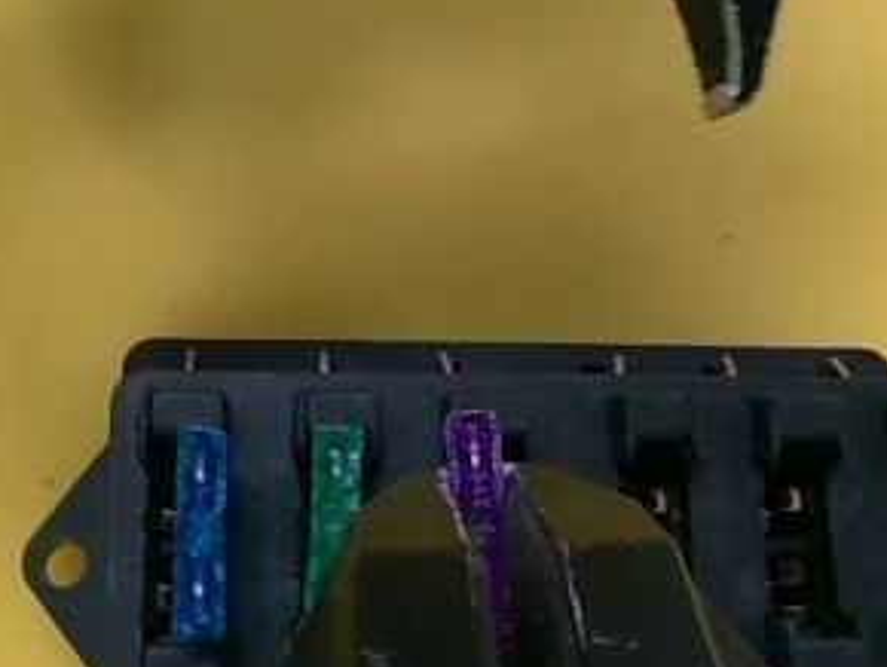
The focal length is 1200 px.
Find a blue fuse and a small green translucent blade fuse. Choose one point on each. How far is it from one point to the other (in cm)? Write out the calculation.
Blue fuse: at (200, 570), depth ≈ 11.7 cm
Small green translucent blade fuse: at (334, 442), depth ≈ 12.1 cm
Difference in the image plane ≈ 1.8 cm
Depth difference = 12.1 − 11.7 = 0.4 cm
Straight-line distance = √(difference in the image plane² + depth difference²) = √(1.8² + 0.4²) = 1.8 cm
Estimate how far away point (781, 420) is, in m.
0.13
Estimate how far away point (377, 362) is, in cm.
13.7
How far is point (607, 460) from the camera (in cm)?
12.7
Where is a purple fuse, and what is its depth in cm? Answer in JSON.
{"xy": [472, 432], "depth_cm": 10.9}
